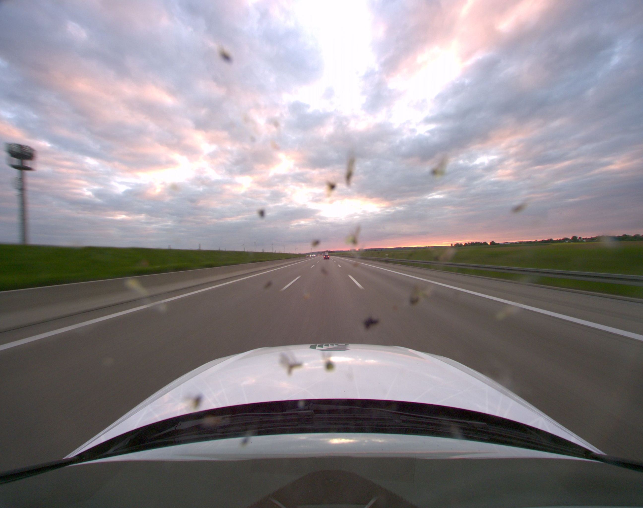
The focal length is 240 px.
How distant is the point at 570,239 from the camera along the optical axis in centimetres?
1330

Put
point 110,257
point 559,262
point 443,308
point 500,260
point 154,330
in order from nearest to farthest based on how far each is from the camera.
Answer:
point 154,330, point 443,308, point 559,262, point 500,260, point 110,257

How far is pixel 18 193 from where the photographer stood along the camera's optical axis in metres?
65.7

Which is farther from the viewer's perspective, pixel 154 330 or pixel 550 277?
pixel 550 277

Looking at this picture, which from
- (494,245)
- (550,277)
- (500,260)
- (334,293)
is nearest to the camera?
(334,293)

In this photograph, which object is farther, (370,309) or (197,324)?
(370,309)

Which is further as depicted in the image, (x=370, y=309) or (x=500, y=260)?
(x=500, y=260)

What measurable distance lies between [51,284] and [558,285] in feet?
55.0

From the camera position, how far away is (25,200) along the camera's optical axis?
66081 mm

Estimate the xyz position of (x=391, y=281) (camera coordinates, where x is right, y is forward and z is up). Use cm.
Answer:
(339, 1252, -148)

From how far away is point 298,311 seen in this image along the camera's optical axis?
20.9 feet

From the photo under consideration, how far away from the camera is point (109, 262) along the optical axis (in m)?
33.1

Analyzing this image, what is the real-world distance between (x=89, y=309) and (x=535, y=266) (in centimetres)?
1700

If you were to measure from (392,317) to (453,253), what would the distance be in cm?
2103

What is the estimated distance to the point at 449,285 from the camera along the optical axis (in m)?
10.4

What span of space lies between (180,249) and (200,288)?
2037 inches

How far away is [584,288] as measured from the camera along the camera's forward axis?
849 cm

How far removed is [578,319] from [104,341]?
9447 mm

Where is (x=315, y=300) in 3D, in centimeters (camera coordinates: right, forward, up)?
(-33, 790, -153)

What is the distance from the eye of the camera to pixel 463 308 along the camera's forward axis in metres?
6.44

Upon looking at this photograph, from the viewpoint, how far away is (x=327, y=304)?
7.15 m

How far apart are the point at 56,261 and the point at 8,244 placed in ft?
13.4

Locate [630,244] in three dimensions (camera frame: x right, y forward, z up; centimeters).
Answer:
(1211, 957, 32)
